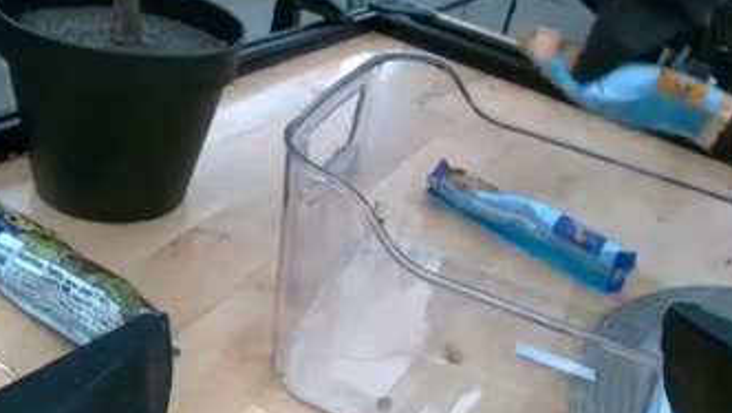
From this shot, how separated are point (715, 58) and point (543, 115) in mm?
168

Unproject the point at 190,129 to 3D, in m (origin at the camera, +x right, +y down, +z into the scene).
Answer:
(-0.090, -0.039, 0.363)

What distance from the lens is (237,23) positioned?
39.0cm

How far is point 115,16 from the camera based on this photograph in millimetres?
351

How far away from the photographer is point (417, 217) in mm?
461

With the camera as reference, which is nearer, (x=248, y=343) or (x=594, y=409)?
(x=594, y=409)

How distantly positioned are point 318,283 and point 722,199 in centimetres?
45.4

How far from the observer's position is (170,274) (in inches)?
13.97

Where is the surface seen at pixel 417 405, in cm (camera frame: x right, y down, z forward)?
(2.1, 8.1, 29.2)

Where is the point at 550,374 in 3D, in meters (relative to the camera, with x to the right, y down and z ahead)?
(0.066, 0.060, 0.259)

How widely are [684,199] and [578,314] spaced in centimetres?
23.2

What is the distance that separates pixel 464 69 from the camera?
0.752 m

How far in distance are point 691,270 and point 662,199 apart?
10.3 centimetres

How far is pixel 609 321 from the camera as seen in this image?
1.332ft

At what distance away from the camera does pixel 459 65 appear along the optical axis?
0.763 meters

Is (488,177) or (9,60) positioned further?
(488,177)

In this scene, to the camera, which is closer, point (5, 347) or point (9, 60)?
point (5, 347)

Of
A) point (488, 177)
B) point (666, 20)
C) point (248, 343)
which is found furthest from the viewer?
point (488, 177)

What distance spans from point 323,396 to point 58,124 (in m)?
0.179

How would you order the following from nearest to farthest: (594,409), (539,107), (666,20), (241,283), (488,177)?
(594,409) → (241,283) → (666,20) → (488,177) → (539,107)

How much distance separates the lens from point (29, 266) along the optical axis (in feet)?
1.003

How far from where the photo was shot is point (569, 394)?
26.2cm

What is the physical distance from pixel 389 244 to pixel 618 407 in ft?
0.336
